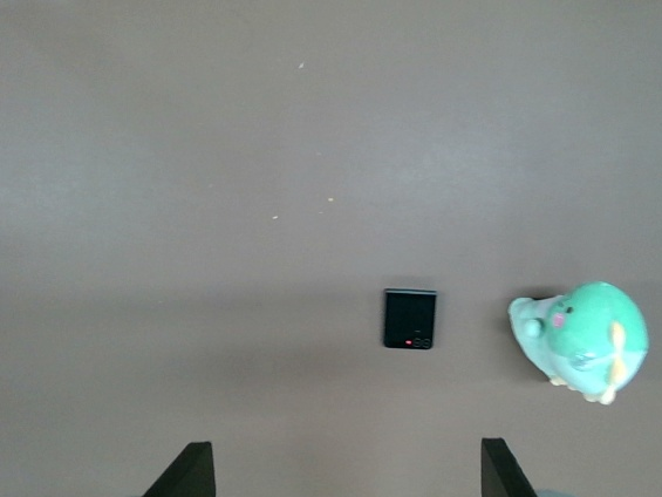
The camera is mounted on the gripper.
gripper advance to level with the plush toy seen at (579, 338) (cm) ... 30.9
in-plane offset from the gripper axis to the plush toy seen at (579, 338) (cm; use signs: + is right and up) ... 22.7, -3.5
